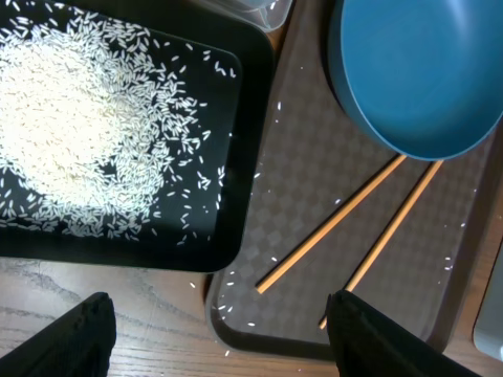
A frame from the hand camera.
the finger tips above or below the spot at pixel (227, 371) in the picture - above
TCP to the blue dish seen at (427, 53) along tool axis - 12 inches
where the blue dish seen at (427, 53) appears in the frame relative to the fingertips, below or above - above
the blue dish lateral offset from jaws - right by 8 inches
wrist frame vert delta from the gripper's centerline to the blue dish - up by 2 inches
